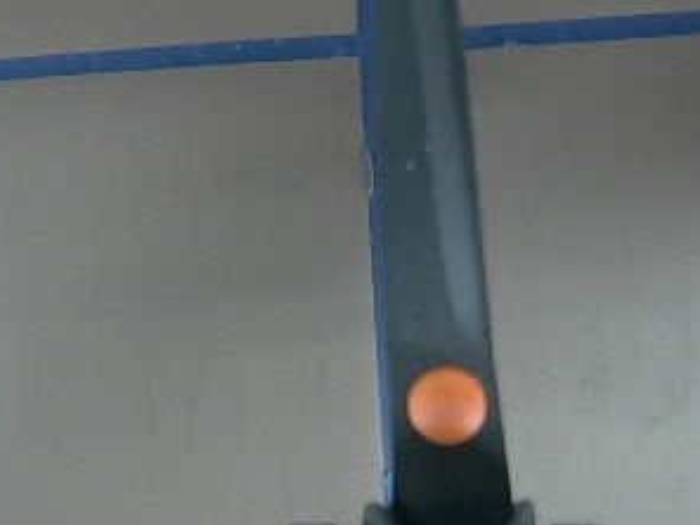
Euclidean the surface at (x=691, y=211)–the surface at (x=145, y=240) (inches):
9.5
the surface at (x=145, y=240) distance from viewpoint (inches):
19.4
the surface at (x=691, y=211) depth estimate (inches):
18.4
line length the surface at (x=91, y=199) to the surface at (x=209, y=69) (inches):
3.1
